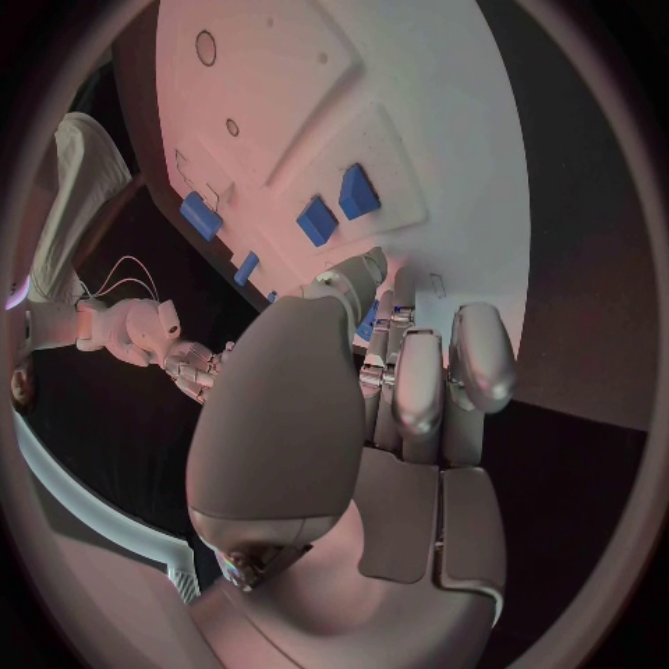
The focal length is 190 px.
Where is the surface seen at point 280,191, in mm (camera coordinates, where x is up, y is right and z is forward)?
(89, -43, 127)

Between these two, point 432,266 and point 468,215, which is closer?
point 468,215

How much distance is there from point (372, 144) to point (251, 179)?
11.4cm

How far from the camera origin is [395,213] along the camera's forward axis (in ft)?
0.298

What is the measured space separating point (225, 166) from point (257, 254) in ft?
0.337

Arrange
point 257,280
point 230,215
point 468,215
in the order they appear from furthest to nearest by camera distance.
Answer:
point 257,280 → point 230,215 → point 468,215

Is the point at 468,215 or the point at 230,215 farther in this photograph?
the point at 230,215

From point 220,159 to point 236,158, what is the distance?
3.8 cm

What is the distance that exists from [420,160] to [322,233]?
0.066 meters

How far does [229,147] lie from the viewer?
100 mm

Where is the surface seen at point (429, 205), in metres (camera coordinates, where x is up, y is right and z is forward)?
(0.052, 0.047, 0.079)

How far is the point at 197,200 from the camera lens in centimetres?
18.7

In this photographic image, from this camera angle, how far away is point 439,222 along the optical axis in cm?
8.3

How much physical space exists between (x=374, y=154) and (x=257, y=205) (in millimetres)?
131

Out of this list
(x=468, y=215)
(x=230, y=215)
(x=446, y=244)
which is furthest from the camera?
(x=230, y=215)

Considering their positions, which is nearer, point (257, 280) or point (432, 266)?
point (432, 266)

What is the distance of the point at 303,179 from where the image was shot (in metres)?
0.104

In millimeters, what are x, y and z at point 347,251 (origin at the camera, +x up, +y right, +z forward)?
(53, 9, 144)

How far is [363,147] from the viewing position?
0.071 metres

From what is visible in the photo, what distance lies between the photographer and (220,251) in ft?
1.186

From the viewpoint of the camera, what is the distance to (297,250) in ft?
0.587

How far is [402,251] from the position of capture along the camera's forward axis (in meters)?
0.114

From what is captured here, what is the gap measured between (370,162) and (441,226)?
45 mm
